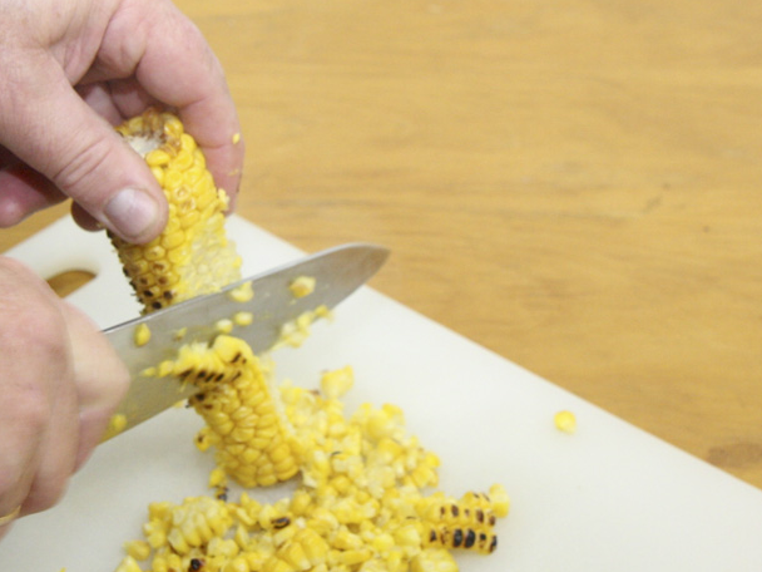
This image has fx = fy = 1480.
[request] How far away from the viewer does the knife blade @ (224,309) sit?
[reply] 54.4 cm
